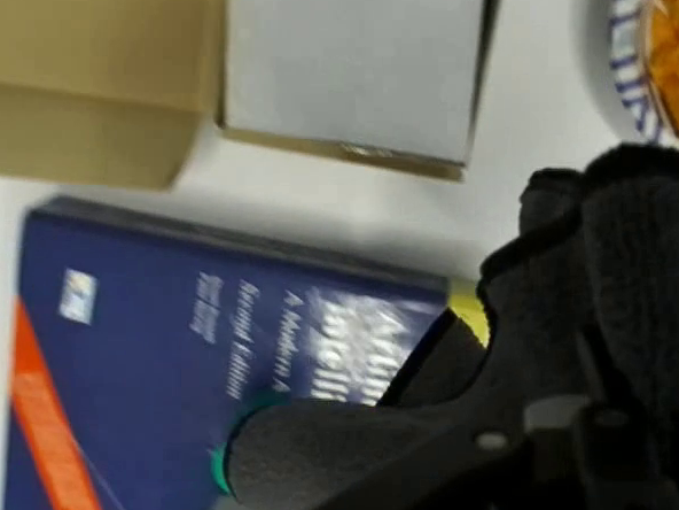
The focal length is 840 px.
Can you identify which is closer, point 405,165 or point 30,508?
point 405,165

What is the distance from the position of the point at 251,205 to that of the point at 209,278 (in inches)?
2.02

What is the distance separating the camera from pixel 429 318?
43.6cm

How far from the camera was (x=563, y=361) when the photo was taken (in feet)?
0.52

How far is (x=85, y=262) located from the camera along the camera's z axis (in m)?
0.45

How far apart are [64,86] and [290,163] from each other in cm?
11.8

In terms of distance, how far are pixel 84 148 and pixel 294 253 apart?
0.373ft

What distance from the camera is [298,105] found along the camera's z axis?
40.8 cm

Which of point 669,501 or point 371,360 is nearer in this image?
point 669,501

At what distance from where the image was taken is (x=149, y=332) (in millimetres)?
456

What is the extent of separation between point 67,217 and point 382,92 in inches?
6.77

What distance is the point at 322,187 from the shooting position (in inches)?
18.35

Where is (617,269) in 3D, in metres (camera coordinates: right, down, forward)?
(0.050, 0.002, 0.146)

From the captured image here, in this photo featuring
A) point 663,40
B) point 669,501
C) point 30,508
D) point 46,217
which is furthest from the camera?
point 30,508

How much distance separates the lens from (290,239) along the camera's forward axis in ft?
1.56

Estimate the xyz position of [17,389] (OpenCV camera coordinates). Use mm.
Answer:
(-166, 71, 469)

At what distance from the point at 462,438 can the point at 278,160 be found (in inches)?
14.14

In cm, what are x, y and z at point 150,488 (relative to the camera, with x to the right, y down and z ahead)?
(-10.3, 13.0, 48.1)

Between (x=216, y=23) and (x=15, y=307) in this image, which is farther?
(x=15, y=307)

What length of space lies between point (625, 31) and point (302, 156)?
179 mm

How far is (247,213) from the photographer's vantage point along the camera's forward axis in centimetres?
47.4

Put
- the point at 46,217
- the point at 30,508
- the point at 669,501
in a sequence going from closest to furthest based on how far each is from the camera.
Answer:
the point at 669,501 < the point at 46,217 < the point at 30,508

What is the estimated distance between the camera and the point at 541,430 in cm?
12.9
